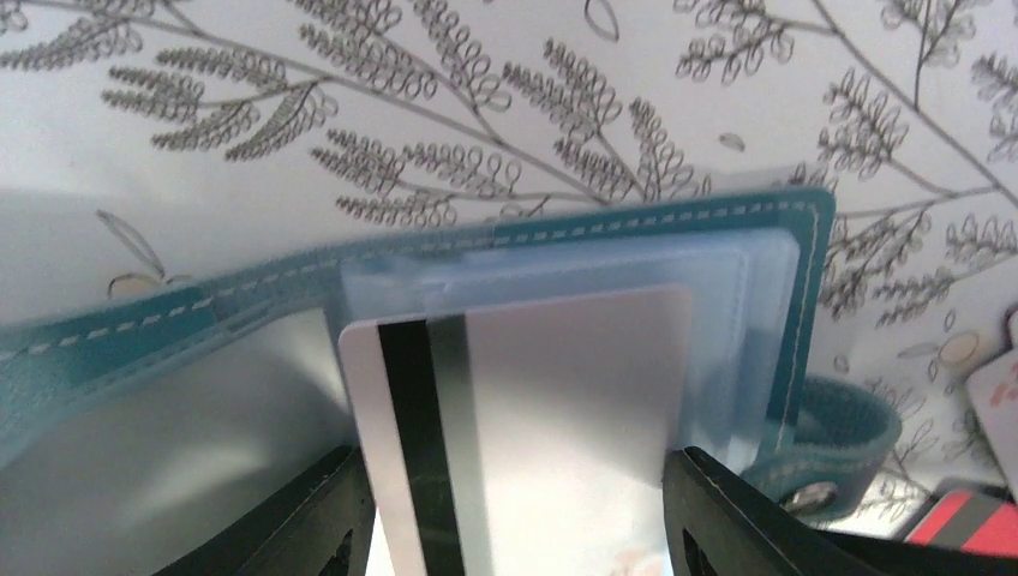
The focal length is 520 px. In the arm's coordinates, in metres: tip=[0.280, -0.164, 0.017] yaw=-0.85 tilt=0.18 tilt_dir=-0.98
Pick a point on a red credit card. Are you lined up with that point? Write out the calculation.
Red credit card: pixel (970, 525)
Spot straight below the gripper: (521, 474)
Gap right in the picture ≈ 0.121 m
Gap up in the picture ≈ -0.046 m
Picture right, in the arm's axes = (cos(yaw), sin(yaw)) = (cos(-0.85), sin(-0.85)) = (0.660, -0.751)
Picture up, in the arm's axes = (-sin(yaw), cos(yaw)) = (0.751, 0.660)
Move = gap right × picture right + gap up × picture up = 0.121 × (0.660, -0.751) + (-0.046) × (0.751, 0.660) = (0.045, -0.121) m
New position = tip + move = (0.280, -0.164) + (0.045, -0.121) = (0.325, -0.285) m
Length of the move = √(0.045² + (-0.121)²) = 0.129 m
Lined up (within 0.02 m)? 0.129 ≥ 0.02, so no
